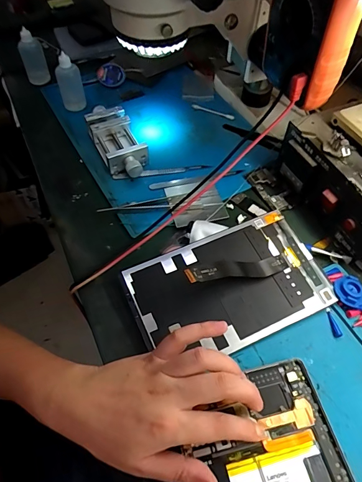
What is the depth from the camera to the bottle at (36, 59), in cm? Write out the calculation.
Opposite edges: (22, 26), (43, 85)
Physical span across the view ≈ 10.4 cm
Span in the image = sqrt((43 - 22)^2 + (85 - 26)^2) = 63 px
Focal length ≈ 350 px
Depth = focal length * physical span / span in the image = 350 * 10.4 / 63 = 57.8 cm
